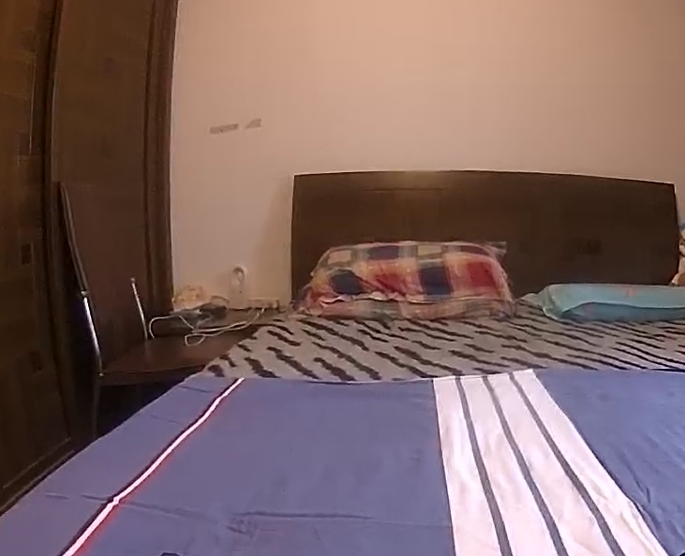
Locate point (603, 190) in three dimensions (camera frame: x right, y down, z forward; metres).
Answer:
(0.972, -0.368, 2.044)

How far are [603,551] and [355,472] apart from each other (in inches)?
12.94

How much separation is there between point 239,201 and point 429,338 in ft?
3.757

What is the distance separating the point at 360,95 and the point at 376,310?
3.089 feet

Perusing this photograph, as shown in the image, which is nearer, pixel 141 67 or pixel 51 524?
pixel 51 524

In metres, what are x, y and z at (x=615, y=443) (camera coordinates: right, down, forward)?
(0.372, 0.218, 0.704)

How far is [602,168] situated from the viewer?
2091mm

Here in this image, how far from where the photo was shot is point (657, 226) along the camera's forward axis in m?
2.007

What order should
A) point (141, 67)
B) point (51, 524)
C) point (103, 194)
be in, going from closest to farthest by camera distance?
point (51, 524)
point (103, 194)
point (141, 67)

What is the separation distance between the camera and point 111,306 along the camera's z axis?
71.65 inches

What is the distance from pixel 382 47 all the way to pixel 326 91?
28.2 centimetres

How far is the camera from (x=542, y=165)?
6.989 feet

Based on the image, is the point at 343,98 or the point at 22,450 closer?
the point at 22,450

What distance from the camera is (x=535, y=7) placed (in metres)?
2.076

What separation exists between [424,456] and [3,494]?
1270 mm

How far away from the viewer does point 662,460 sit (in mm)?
630

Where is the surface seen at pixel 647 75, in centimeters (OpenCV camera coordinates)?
(117.7, -88.6, 202.0)

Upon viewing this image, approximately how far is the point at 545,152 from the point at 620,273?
55.4 cm

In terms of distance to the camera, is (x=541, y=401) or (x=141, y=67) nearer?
(x=541, y=401)

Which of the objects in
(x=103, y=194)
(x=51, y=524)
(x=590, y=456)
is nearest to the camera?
(x=51, y=524)

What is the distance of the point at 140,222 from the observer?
86.52 inches

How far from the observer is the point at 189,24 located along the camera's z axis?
90.49 inches

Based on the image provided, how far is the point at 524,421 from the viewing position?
0.820 m
